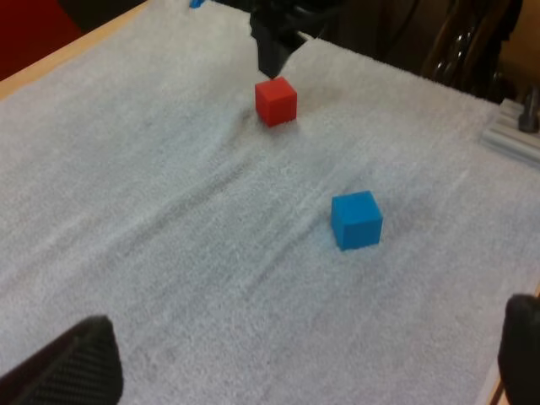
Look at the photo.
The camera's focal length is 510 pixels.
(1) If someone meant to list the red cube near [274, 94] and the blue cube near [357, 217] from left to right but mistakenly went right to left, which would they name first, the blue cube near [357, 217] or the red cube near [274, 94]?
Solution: the blue cube
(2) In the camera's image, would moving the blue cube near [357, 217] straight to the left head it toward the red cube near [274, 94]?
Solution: yes
